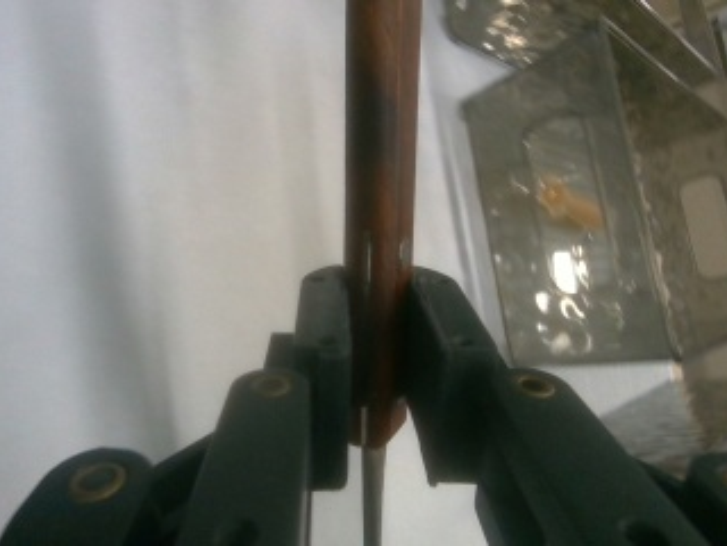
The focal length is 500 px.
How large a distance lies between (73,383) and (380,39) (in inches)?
4.30

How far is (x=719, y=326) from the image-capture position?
34.8 centimetres

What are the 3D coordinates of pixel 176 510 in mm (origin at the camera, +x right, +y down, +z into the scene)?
(-24, 30, 60)

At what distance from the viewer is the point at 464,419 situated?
7.7 centimetres

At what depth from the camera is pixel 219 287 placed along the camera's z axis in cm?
15.5

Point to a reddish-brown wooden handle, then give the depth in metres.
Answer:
(373, 171), 0.086 metres

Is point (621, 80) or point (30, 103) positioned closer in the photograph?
point (30, 103)

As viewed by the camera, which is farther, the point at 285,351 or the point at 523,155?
the point at 523,155

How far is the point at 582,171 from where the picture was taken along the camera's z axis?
0.747ft

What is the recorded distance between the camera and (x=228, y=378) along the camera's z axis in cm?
15.1

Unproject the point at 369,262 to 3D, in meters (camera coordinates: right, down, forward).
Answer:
(0.001, -0.002, 0.091)

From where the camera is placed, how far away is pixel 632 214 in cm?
21.2

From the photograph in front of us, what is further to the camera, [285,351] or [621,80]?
[621,80]

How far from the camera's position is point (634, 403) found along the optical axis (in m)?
0.35

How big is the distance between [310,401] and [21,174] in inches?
4.22

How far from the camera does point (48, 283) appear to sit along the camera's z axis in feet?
0.40

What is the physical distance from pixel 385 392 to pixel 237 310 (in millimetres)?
78
